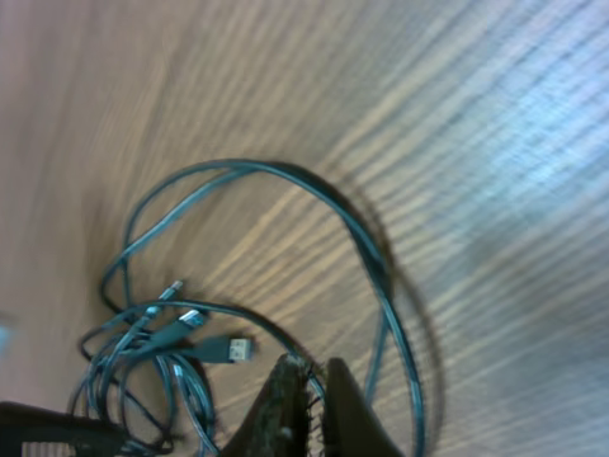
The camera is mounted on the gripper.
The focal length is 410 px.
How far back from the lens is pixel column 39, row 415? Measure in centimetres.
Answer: I'd say 26.8 cm.
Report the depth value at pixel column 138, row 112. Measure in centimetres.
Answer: About 28.3 cm.
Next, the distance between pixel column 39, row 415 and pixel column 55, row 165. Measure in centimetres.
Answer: Looks like 22.4 cm.
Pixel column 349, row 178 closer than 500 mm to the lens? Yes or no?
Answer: yes
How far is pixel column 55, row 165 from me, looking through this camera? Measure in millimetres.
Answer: Maybe 390 mm.
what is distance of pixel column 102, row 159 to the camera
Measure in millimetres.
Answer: Close to 328 mm.
